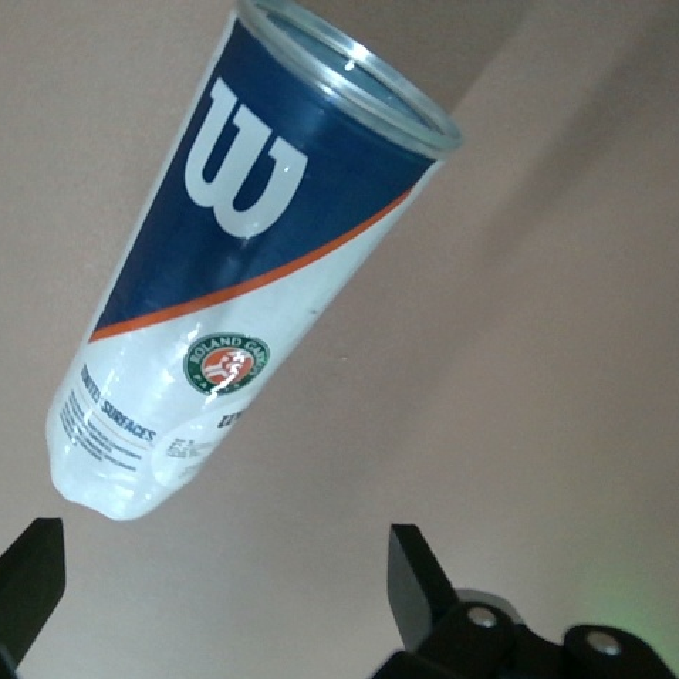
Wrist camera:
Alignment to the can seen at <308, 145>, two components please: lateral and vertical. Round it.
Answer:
2cm right and 11cm up
